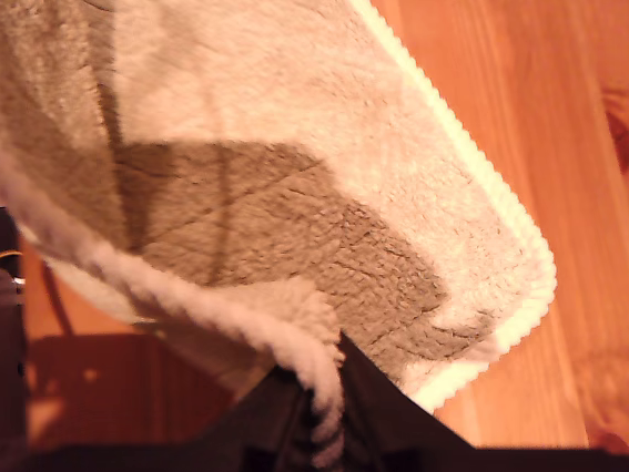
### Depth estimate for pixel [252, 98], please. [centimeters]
22.6

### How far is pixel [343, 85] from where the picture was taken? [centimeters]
23.0

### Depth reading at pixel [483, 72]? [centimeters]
24.6

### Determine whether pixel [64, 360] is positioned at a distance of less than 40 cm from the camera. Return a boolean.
true

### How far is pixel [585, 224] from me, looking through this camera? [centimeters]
23.7

